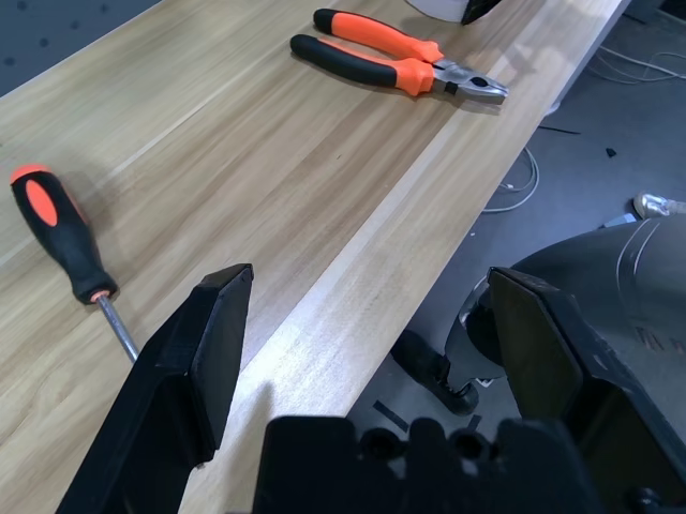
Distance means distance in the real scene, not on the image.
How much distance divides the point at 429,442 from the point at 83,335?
20.0 centimetres

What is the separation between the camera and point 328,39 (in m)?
0.315

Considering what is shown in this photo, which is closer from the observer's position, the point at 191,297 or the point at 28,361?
the point at 191,297

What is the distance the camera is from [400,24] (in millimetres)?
330

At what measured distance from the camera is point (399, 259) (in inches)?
9.31

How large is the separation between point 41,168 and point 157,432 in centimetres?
20.3

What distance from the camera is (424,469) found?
5.4cm

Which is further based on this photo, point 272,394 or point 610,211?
point 610,211

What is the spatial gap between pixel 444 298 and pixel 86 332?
0.742 meters

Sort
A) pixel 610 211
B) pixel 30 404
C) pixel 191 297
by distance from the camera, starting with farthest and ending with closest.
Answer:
pixel 610 211, pixel 30 404, pixel 191 297

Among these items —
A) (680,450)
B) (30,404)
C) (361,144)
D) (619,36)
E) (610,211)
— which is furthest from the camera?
(619,36)

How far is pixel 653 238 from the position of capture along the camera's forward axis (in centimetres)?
29.8

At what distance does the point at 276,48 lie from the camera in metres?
0.303

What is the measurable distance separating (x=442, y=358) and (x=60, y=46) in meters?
0.671

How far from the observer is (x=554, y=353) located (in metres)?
0.085

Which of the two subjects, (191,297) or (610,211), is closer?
(191,297)

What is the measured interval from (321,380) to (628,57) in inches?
60.24

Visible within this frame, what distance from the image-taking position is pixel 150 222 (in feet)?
0.766

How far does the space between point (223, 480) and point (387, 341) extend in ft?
0.321

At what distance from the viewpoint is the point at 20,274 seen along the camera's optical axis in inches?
8.42

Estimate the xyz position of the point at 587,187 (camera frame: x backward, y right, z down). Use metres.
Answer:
(-1.044, 0.614, -0.166)

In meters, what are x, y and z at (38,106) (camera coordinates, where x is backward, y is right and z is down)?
(-0.261, -0.188, -0.092)

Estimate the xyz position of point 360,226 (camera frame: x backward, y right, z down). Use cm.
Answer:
(-24.4, 1.1, -1.6)
